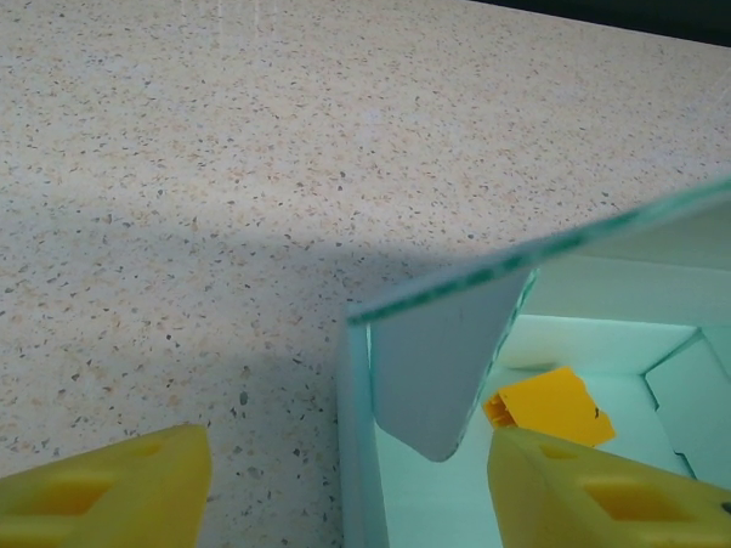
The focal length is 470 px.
### Suppose the picture is shown in a mirror. Does the box near [640, 327] then appear on the left?
yes

### Does the left half of the photo contain more or less of the box near [640, 327] than the right half?
less

